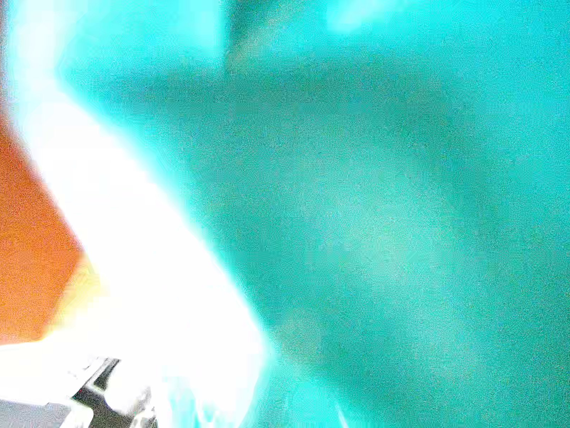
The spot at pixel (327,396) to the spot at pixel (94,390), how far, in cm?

~25.1 cm

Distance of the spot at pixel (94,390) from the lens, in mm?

It's about 212 mm away.

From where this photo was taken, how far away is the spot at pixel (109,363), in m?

0.211 m or so.

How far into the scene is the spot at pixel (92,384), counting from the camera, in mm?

211 mm, roughly.

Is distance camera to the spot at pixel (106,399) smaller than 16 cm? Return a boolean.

false

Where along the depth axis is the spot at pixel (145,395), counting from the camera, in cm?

The depth is 21.5 cm.

